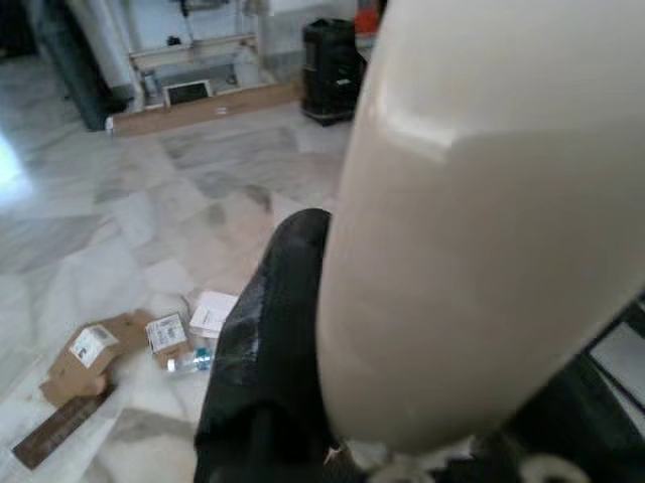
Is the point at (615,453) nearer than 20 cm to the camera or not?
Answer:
yes
